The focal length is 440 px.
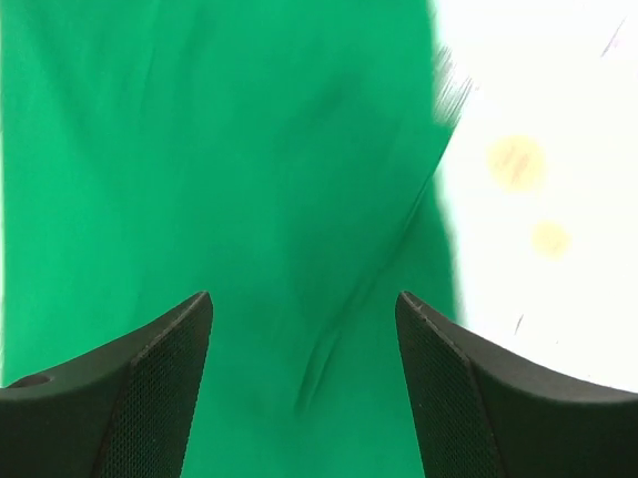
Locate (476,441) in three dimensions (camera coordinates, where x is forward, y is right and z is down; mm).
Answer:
(79, 29, 37)

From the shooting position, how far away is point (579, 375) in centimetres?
20.7

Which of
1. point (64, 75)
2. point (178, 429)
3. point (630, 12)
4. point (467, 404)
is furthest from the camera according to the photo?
point (64, 75)

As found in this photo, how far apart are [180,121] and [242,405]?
151 millimetres

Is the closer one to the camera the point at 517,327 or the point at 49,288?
the point at 517,327

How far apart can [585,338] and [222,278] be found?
17.9cm

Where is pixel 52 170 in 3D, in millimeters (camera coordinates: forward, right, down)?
(238, -149, -38)

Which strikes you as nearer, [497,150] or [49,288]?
[497,150]

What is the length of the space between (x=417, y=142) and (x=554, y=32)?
0.083 metres

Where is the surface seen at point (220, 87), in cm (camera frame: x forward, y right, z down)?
(22.1, -5.0, -7.7)

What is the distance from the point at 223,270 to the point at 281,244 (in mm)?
34

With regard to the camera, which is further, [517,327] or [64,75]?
[64,75]

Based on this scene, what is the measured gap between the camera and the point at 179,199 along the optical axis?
0.227m

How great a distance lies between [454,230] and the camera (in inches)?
8.43

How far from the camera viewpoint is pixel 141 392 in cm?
8.6

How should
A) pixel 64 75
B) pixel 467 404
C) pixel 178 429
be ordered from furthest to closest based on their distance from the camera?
pixel 64 75 → pixel 178 429 → pixel 467 404

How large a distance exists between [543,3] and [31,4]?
0.882 feet

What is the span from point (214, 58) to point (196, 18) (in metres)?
0.024

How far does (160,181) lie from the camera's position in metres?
0.229

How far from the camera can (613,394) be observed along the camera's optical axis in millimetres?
66

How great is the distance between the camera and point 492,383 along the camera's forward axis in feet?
0.245

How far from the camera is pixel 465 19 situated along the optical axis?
21.5cm

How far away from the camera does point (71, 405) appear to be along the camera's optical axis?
6.1cm
